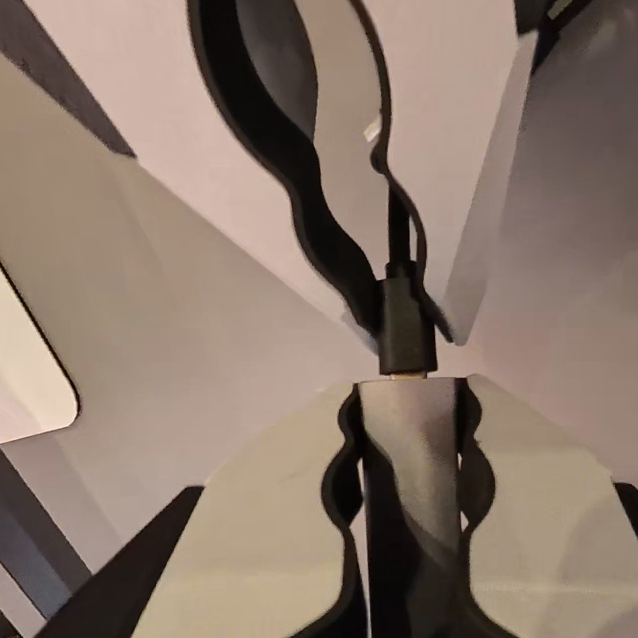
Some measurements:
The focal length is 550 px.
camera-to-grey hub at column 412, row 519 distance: 4 inches.
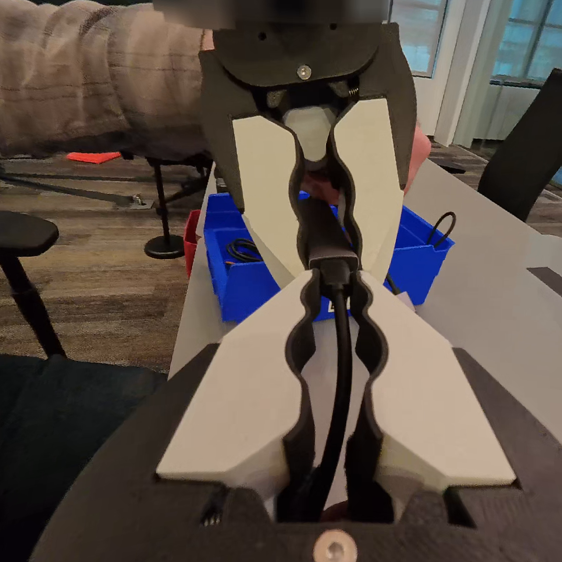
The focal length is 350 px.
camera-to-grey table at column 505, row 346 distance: 16 inches.
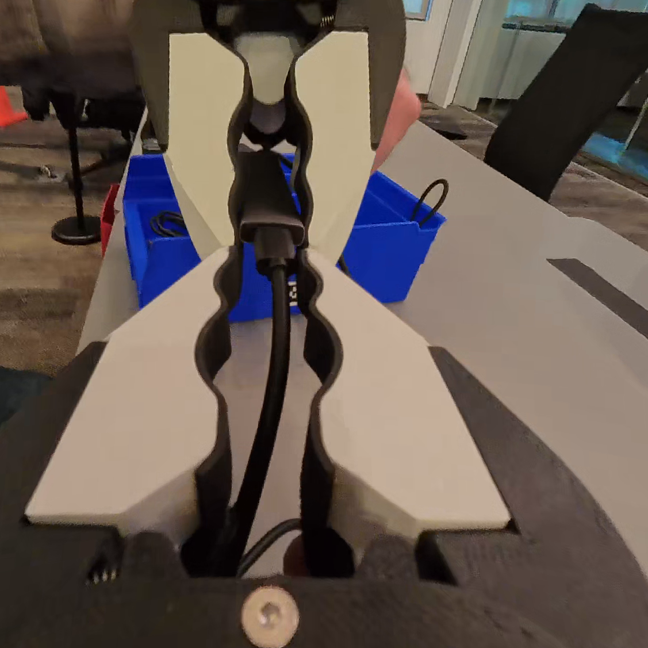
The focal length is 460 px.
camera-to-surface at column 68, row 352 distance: 53 inches.
